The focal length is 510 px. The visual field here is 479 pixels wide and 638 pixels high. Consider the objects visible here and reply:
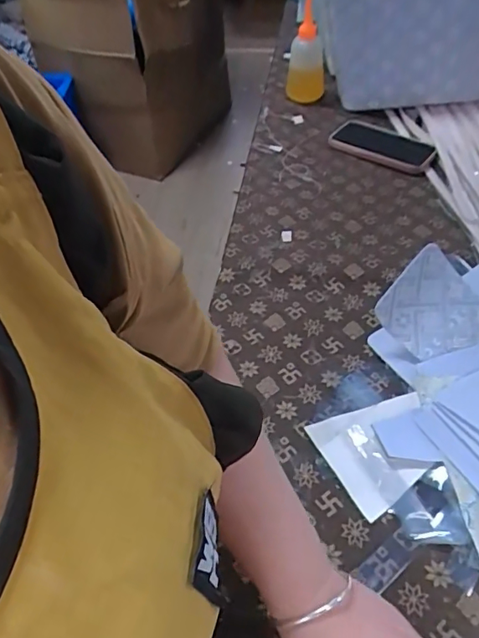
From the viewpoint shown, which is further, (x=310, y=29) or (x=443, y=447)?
(x=310, y=29)

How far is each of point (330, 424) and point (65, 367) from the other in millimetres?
393

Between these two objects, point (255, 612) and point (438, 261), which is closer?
point (255, 612)

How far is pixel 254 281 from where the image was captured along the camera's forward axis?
0.660m

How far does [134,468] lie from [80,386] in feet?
0.117

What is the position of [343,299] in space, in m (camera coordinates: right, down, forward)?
(0.131, -0.025, 0.640)

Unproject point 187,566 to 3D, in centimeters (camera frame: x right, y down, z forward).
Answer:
(-2.0, 9.3, 19.1)

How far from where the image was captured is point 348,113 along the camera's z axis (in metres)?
0.882

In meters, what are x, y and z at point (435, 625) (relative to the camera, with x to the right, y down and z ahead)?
(0.159, 0.248, 0.412)

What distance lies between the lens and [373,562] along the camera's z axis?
1.465 feet

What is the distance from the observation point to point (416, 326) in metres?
0.566

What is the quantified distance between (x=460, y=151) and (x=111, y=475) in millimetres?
820

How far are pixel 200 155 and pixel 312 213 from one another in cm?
146.9

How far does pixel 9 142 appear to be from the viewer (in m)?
0.173

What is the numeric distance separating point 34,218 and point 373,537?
41.0 cm

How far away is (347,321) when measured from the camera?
0.619 meters

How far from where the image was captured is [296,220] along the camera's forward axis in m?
0.732

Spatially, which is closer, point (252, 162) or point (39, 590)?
point (39, 590)

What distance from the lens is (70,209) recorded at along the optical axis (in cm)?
19.3

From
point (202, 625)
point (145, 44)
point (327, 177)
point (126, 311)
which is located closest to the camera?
point (202, 625)

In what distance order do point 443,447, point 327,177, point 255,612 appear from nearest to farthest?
1. point 255,612
2. point 443,447
3. point 327,177

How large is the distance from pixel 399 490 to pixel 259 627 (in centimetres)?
17.4

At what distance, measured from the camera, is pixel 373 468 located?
0.494m
